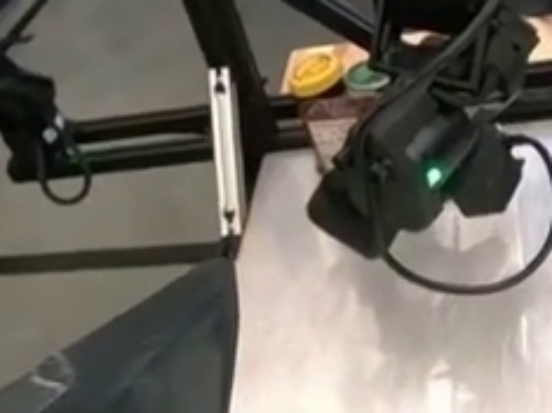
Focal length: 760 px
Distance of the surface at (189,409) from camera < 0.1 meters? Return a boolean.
true
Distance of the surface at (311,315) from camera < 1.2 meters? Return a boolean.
true
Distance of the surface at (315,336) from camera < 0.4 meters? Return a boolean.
false
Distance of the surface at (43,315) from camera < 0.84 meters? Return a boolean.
false
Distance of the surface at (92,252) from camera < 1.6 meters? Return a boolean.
false
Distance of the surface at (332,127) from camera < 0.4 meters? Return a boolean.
false
